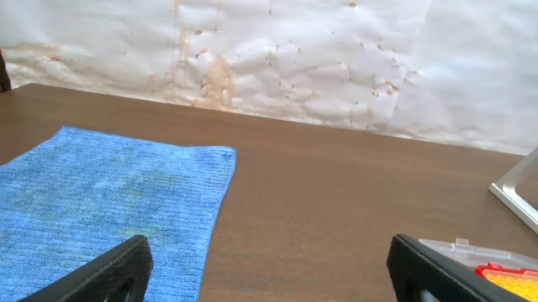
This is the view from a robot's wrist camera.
1. do i go right to grab the cloth located at (99, 188)?
nope
2. Please estimate how far the cloth located at (99, 188) lies ahead of the gripper tips along its pointing axis. Round it.
20 cm
